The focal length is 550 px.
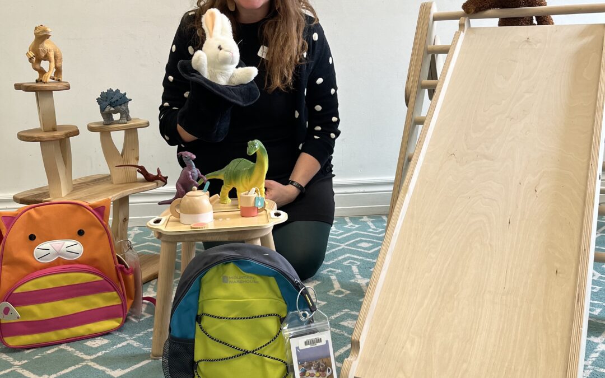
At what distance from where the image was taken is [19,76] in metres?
2.05

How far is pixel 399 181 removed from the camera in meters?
1.44

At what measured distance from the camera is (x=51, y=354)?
1227mm

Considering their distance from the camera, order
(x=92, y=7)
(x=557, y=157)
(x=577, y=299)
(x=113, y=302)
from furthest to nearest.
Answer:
(x=92, y=7) → (x=113, y=302) → (x=557, y=157) → (x=577, y=299)

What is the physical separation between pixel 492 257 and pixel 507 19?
75cm

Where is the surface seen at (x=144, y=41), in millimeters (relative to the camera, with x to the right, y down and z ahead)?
(-599, -558, 2092)

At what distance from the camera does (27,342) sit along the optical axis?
125 cm

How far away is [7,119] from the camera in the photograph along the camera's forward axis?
2092 mm

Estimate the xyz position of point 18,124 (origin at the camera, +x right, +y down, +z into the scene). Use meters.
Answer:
(-1.08, -0.25, 2.10)

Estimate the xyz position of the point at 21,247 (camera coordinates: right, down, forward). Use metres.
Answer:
(-0.63, 0.13, 1.23)

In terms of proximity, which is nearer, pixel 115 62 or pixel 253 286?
pixel 253 286

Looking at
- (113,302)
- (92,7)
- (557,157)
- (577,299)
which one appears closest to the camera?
(577,299)

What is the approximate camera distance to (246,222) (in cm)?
113

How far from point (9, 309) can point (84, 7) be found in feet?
4.14

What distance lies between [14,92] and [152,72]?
51 cm

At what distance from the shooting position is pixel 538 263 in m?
0.99

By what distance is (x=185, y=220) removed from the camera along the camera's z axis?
3.69ft

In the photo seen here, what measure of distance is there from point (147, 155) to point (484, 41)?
1367mm

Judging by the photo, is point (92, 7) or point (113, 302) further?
point (92, 7)

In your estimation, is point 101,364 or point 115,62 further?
point 115,62

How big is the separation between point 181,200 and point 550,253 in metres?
0.72

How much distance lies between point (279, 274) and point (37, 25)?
159 centimetres

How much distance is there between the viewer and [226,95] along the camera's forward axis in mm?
1104
